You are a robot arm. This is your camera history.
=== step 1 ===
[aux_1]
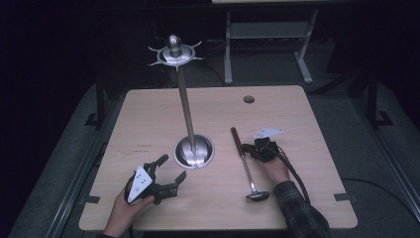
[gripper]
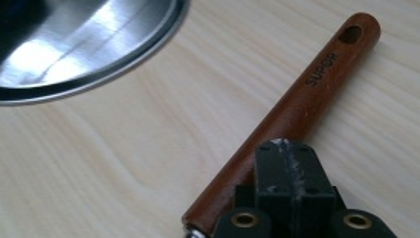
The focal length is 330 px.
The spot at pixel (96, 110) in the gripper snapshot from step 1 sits 159 millimetres from the camera.
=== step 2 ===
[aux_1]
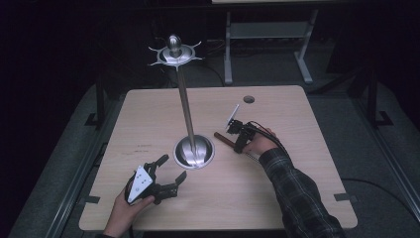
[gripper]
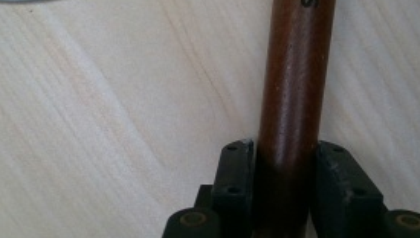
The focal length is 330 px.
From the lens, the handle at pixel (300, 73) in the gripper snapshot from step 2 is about 78 millimetres away.
